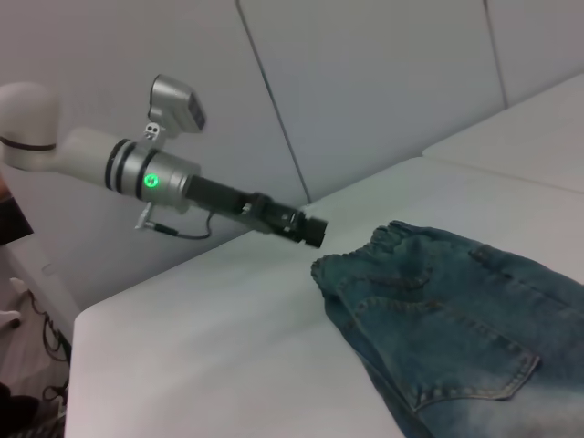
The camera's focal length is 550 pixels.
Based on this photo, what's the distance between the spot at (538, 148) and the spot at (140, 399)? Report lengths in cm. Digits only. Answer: 60.6
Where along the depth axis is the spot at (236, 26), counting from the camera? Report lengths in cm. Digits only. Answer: 80.3
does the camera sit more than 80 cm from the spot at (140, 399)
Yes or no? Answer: No
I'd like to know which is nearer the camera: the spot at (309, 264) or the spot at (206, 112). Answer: spot at (309, 264)
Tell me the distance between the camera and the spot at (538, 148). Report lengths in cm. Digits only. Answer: 77.5
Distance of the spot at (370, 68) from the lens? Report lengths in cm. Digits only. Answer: 88.3
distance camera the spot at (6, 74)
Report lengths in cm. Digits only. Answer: 72.7
